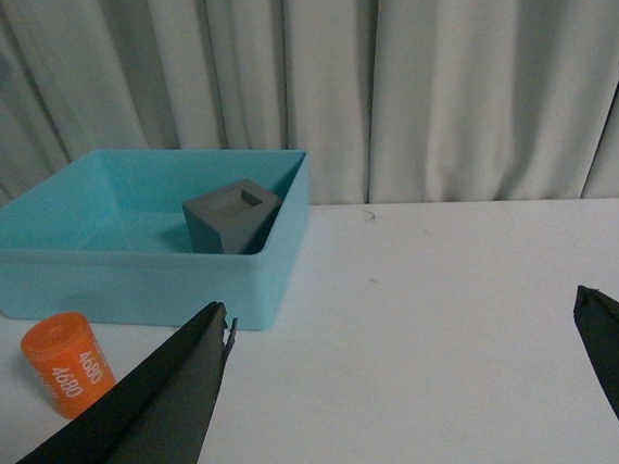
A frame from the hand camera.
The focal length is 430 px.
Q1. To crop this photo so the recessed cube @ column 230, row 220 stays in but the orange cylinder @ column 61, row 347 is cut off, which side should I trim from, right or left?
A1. left

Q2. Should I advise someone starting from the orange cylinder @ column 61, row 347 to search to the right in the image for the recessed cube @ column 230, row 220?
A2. yes

